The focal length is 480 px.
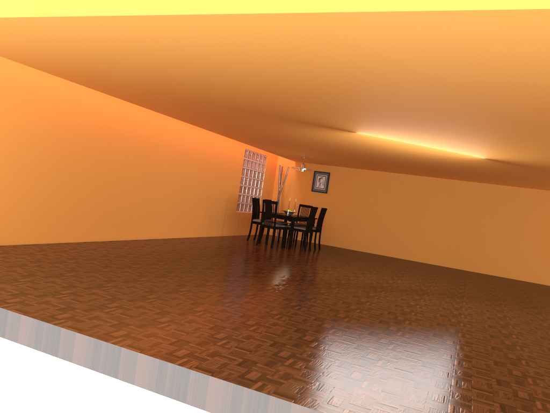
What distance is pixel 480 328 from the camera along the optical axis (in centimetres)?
416

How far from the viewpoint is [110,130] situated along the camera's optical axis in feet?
19.4

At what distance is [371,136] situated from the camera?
17.7 ft

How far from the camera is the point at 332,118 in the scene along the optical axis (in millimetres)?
4646

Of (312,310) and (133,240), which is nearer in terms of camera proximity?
(312,310)

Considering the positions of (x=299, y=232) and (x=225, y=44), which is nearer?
(x=225, y=44)

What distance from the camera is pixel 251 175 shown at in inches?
383

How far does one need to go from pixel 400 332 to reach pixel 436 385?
1067 millimetres

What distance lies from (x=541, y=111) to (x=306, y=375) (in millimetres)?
2365

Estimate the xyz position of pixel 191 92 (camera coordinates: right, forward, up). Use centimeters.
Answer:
(-77, 439, 105)

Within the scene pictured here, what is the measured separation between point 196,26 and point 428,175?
24.3 feet

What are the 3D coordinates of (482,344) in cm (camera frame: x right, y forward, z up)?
(157, 360, -105)

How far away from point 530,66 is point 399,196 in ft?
24.6

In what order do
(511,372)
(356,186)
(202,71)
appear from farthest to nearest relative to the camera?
(356,186), (202,71), (511,372)

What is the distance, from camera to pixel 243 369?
2.39 metres

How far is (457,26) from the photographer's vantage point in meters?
2.03

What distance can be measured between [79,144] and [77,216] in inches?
33.2

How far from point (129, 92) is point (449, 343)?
3756mm

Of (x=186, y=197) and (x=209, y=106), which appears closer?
(x=209, y=106)

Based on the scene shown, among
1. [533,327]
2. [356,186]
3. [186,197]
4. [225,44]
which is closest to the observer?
[225,44]

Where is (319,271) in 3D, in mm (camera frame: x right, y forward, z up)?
(574, 6170, -845)

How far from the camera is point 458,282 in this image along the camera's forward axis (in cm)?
724

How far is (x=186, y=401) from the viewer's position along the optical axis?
90.3 inches
